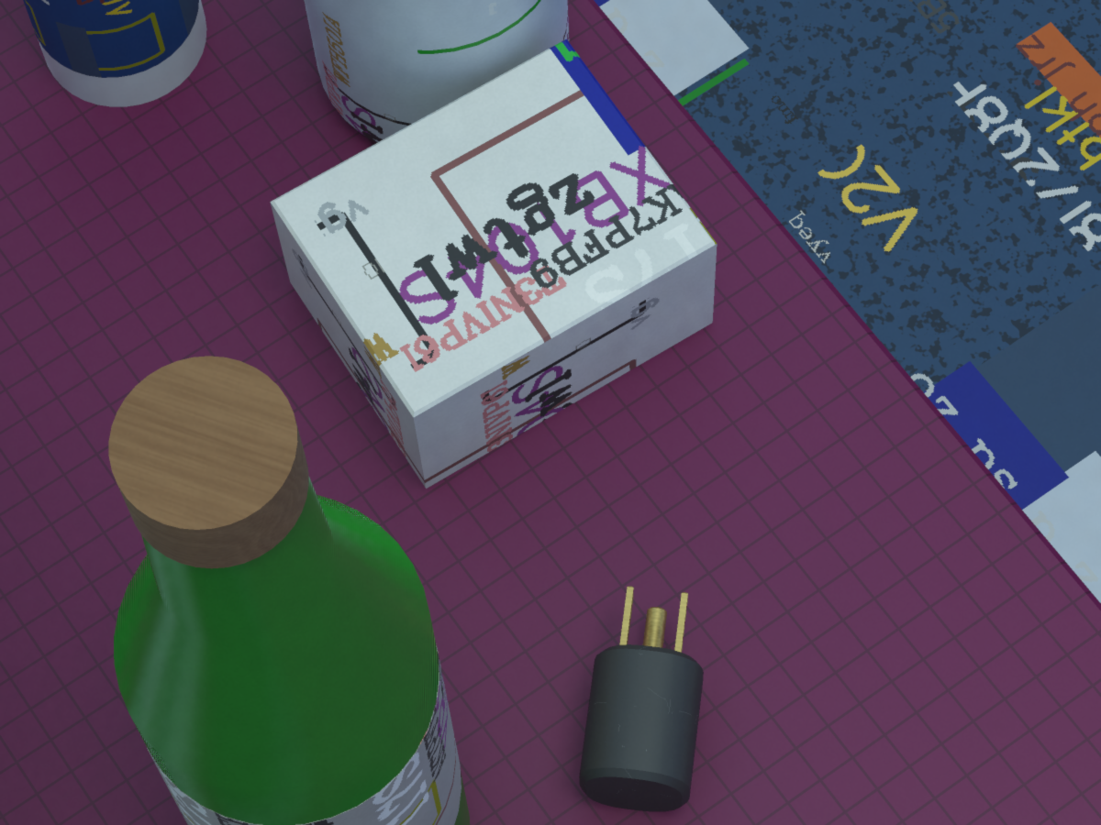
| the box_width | 9 centimetres. |
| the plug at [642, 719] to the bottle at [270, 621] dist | 17 centimetres. |
